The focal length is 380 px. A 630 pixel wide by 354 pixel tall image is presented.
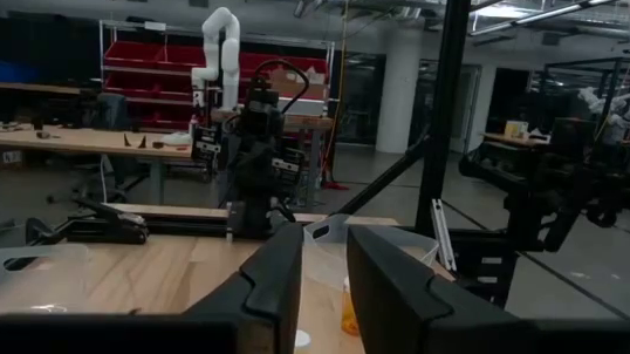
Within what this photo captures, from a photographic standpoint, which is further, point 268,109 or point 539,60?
point 539,60

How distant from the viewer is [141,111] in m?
3.38

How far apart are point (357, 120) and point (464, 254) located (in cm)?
438.1

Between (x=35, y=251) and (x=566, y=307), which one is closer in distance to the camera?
(x=35, y=251)

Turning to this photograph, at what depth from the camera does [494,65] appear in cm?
514.0

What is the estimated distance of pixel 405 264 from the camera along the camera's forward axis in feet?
0.26

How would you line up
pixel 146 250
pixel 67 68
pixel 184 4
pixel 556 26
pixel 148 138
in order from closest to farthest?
pixel 146 250, pixel 148 138, pixel 67 68, pixel 184 4, pixel 556 26

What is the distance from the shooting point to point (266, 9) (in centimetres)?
478.0

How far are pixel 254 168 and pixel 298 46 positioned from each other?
14.849ft

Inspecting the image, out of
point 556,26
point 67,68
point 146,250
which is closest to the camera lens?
point 146,250

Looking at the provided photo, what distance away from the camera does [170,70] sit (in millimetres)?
3420

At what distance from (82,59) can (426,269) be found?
4699 mm

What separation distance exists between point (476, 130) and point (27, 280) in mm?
5397

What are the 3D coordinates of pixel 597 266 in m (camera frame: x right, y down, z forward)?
(2.267, 0.720, 3.129)

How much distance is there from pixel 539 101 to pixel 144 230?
5462 mm

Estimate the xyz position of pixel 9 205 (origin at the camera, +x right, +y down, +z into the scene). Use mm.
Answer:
(-2424, 228, 2859)

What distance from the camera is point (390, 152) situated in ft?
17.21

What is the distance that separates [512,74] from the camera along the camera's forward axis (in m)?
5.16

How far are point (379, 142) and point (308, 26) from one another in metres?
1.79

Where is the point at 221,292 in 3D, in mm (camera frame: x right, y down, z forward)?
(-16, 20, 64)

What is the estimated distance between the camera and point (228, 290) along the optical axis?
0.07 m

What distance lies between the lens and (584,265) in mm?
3103

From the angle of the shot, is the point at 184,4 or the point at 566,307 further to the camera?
the point at 184,4
